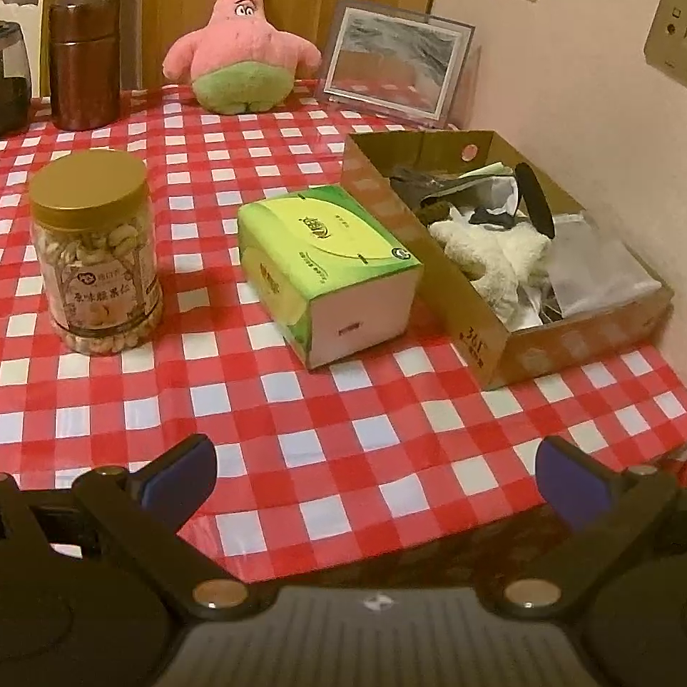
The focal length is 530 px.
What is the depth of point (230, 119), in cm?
72.9
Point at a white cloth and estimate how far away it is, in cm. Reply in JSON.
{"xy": [499, 253], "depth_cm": 44.9}
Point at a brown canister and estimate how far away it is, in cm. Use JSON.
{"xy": [83, 60], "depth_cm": 60.2}
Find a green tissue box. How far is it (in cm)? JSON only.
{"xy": [331, 271], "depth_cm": 37.1}
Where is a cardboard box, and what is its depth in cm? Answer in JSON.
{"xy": [488, 339], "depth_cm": 40.5}
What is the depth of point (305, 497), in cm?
33.0
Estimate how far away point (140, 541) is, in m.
0.068
